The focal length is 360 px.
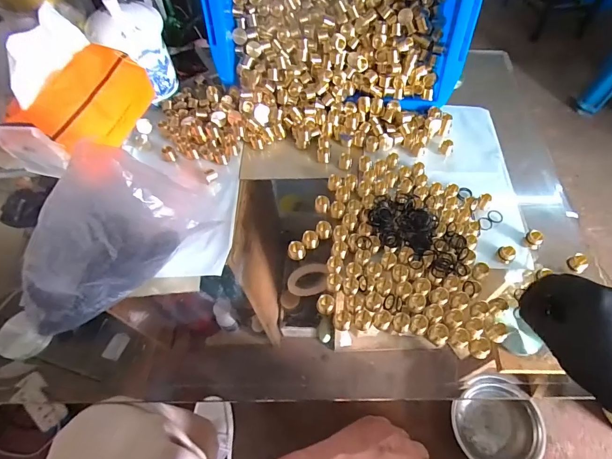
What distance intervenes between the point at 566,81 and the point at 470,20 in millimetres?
1221

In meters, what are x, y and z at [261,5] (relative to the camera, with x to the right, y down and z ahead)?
(-0.064, -0.334, 0.543)

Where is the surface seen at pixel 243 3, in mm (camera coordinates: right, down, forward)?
(-90, -333, 538)

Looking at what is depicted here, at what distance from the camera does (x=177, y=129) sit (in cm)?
54.7

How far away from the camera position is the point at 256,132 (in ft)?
1.752

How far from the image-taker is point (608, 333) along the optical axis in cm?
28.0

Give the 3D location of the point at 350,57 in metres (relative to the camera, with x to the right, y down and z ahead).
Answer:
(0.068, -0.260, 0.537)

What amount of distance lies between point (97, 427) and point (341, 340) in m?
0.563

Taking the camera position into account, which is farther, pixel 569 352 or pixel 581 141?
pixel 581 141

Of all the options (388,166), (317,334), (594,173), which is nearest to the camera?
(388,166)

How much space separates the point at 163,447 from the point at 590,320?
0.410m

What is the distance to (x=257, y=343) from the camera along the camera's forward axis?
82.8 centimetres

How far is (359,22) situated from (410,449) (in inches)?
21.45

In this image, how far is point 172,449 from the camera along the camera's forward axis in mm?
364

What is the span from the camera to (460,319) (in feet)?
1.274

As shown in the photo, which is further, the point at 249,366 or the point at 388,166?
the point at 249,366

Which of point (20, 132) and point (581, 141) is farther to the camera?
point (581, 141)

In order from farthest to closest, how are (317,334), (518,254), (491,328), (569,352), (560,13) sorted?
(560,13), (317,334), (518,254), (491,328), (569,352)

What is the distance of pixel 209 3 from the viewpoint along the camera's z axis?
487 millimetres

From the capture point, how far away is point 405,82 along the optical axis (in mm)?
526

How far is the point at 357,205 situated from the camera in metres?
0.468

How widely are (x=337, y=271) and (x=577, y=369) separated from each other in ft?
0.821

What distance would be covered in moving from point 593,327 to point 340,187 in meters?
0.310
